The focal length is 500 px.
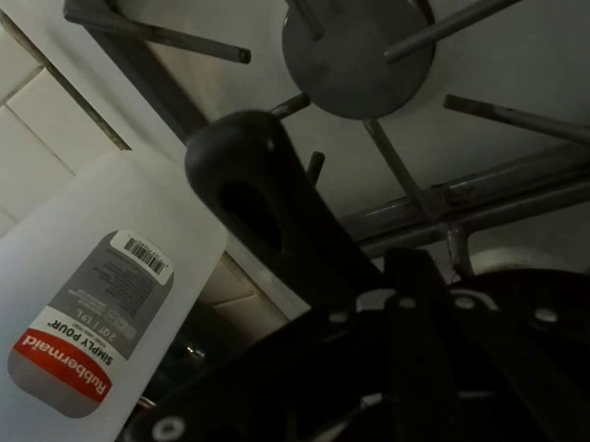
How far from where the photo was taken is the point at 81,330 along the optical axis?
0.834 feet

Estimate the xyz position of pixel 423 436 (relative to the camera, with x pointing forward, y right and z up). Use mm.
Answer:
(74, 19, -32)

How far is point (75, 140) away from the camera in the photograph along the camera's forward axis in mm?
373

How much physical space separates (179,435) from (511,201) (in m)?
0.25

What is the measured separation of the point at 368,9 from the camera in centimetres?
24.5

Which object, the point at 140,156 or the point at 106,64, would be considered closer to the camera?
the point at 106,64

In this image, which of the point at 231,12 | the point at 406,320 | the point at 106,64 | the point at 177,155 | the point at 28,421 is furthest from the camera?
the point at 177,155

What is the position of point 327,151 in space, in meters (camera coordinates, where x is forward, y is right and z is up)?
(0.327, 0.022, 0.046)

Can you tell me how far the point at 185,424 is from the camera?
8.8 centimetres

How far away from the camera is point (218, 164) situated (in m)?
0.13

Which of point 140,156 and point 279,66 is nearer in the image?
point 279,66

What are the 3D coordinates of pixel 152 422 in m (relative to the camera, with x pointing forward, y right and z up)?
(0.088, -0.025, -0.035)

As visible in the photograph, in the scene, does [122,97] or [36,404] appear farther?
[122,97]

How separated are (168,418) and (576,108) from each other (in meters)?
0.26

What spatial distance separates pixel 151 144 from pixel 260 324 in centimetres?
18.7

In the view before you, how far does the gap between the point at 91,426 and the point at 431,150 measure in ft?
0.77

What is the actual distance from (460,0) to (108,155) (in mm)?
247

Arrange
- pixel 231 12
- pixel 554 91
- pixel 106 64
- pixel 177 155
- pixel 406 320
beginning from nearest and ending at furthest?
1. pixel 406 320
2. pixel 554 91
3. pixel 231 12
4. pixel 106 64
5. pixel 177 155

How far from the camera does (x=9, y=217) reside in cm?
46.8

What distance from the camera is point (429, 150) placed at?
0.981 ft

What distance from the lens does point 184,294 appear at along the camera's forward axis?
33.3 cm

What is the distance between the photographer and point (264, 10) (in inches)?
11.00

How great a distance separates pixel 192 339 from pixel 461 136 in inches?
10.44
